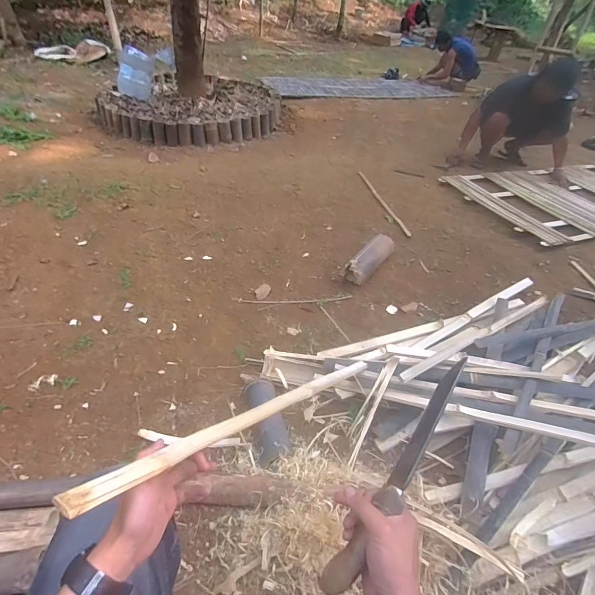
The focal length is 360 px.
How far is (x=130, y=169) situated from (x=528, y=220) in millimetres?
2353

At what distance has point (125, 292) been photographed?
1385 mm

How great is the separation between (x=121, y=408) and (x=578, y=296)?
6.017ft

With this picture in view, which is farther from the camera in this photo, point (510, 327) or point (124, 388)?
point (510, 327)

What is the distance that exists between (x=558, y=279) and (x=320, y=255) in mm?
1151

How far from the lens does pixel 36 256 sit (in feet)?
4.893

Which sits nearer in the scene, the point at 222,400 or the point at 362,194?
the point at 222,400

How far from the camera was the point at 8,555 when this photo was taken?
2.099ft

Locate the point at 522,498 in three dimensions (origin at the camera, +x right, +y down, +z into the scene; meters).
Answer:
(0.506, 0.453, 0.814)

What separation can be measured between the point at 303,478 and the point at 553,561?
1.803 feet

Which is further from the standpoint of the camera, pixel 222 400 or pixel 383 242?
pixel 383 242

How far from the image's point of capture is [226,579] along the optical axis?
2.380 feet

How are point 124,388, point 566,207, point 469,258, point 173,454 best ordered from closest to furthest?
point 173,454
point 124,388
point 469,258
point 566,207

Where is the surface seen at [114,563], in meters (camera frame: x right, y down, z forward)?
(-0.178, 0.259, 0.352)

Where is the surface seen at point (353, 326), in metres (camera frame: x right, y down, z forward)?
(0.209, 0.107, 1.352)

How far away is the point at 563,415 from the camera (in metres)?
1.023

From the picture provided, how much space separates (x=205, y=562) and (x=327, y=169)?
2313mm

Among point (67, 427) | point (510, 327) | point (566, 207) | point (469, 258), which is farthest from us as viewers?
point (566, 207)

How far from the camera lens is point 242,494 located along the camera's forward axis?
31.80 inches

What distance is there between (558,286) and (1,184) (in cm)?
292.8

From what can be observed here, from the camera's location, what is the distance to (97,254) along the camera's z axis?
154.9cm

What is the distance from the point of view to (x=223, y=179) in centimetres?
229.2

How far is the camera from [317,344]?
4.156ft
